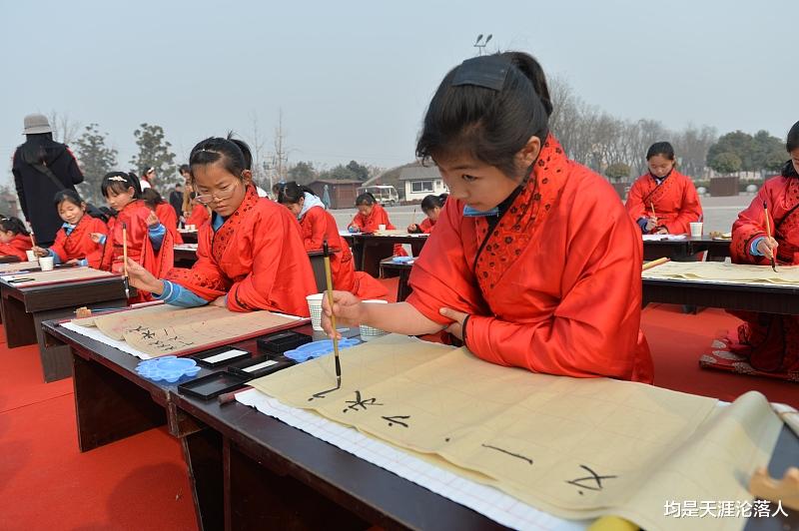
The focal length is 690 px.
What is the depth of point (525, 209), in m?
1.22
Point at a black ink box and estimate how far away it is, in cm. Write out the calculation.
Position in the image: (213, 385)
Opposite edges: (178, 391), (251, 378)
Size in the image = sqrt((251 - 178)^2 + (391 - 378)^2) = 74 px
Real size ≈ 13.0 cm
Distance = focal length * real size / size in the image = 690 * 13.0 / 74 = 121.2 cm
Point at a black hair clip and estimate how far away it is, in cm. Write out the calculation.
Position in the image: (482, 72)
Opposite edges: (452, 76), (509, 69)
Size in the image = sqrt((509 - 452)^2 + (76 - 69)^2) = 57 px
Real size ≈ 9.0 cm
Distance = focal length * real size / size in the image = 690 * 9.0 / 57 = 108.9 cm
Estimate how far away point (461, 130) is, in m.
1.07
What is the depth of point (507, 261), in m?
1.23
